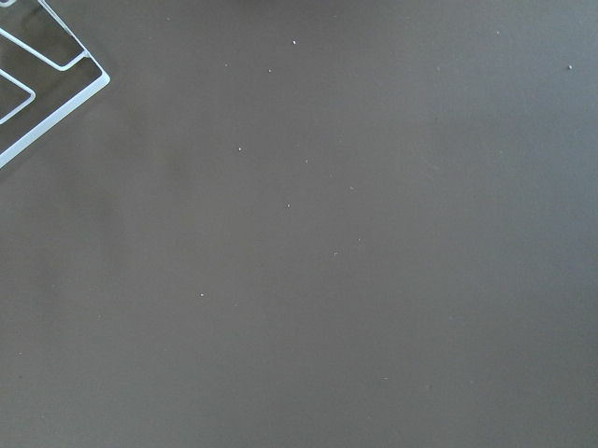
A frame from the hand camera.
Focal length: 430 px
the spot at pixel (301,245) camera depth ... 38.6 centimetres
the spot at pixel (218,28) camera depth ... 39.3 centimetres
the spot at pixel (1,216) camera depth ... 37.2 centimetres
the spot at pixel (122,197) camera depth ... 37.9 centimetres
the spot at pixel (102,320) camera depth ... 37.2 centimetres
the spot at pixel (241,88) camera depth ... 39.1 centimetres
